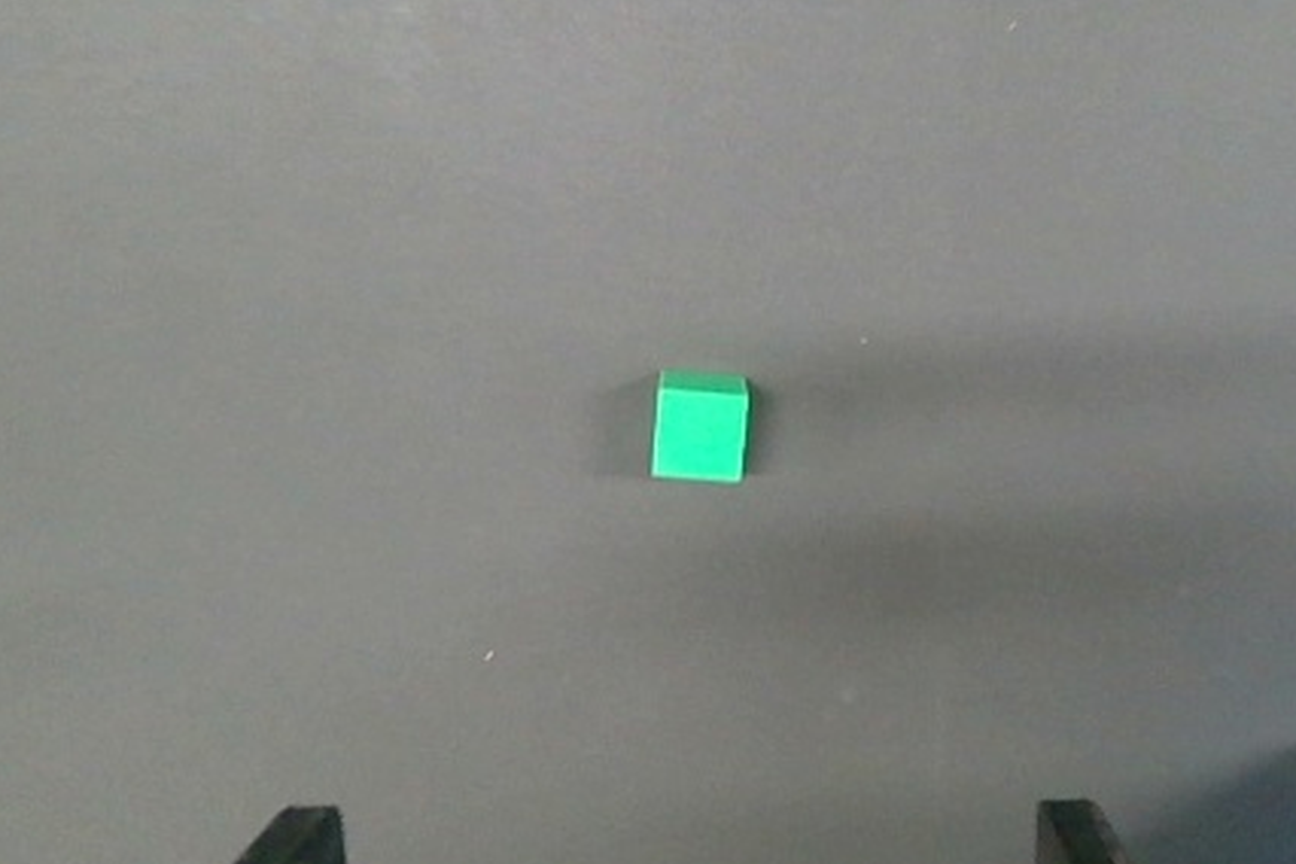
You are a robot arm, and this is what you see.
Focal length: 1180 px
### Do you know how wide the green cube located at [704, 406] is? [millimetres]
36 millimetres

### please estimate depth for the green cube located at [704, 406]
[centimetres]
47 centimetres

